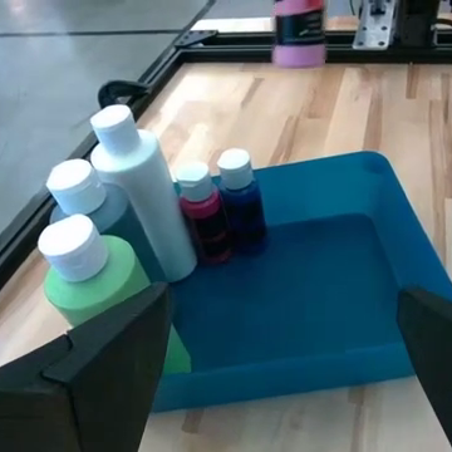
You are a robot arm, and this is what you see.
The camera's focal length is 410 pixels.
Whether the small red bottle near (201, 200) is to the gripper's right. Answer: Nope
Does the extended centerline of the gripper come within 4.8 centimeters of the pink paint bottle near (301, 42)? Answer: Nope
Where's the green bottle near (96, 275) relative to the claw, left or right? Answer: Left
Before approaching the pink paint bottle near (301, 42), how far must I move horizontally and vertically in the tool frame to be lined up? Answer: Right: 2.3 centimeters, then up: 7.9 centimeters
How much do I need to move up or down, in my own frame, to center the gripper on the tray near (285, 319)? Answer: Down: 12.8 centimeters
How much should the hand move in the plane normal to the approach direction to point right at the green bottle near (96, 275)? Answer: Left: 8.8 centimeters, then down: 3.7 centimeters
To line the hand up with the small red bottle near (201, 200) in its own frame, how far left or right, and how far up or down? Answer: Left: 4.8 centimeters, then down: 3.4 centimeters
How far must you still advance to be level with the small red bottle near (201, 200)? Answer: 21.8 centimeters
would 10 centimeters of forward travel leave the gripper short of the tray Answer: Yep
